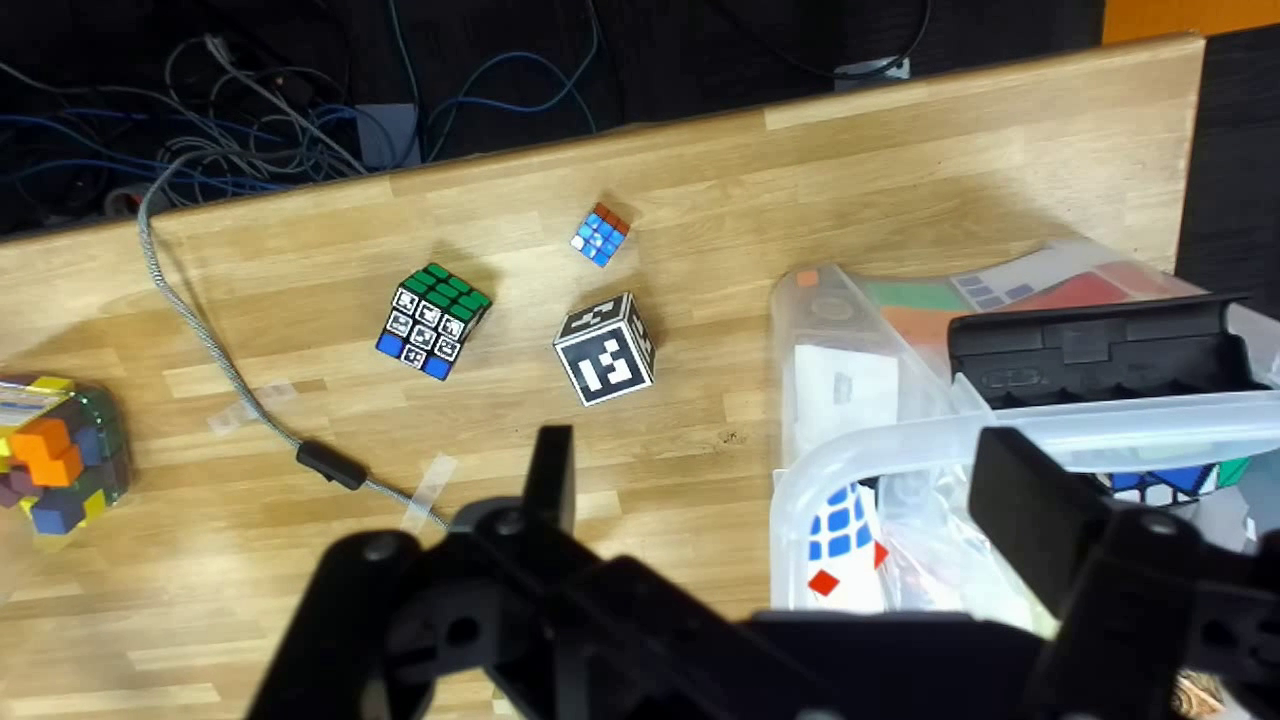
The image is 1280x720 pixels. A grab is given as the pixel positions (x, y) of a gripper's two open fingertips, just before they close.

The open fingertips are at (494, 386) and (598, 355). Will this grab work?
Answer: No

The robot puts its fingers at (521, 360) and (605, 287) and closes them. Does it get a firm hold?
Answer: No

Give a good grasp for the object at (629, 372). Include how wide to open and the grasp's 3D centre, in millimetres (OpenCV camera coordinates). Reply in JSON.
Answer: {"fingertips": [[556, 365], [661, 326]], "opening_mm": 86, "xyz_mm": [-24, -13, 546]}

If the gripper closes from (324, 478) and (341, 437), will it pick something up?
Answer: Yes

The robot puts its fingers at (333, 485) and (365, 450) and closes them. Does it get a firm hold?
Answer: Yes

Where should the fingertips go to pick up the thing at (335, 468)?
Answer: [[322, 484], [350, 435]]

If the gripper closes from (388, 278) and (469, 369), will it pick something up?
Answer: Yes

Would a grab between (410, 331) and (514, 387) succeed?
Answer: No

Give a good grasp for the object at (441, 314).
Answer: [[389, 293], [483, 344]]

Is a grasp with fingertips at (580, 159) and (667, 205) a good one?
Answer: No

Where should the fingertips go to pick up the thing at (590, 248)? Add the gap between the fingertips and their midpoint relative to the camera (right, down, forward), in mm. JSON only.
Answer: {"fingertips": [[571, 211], [628, 253]], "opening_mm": 51, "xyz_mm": [-29, -95, 532]}

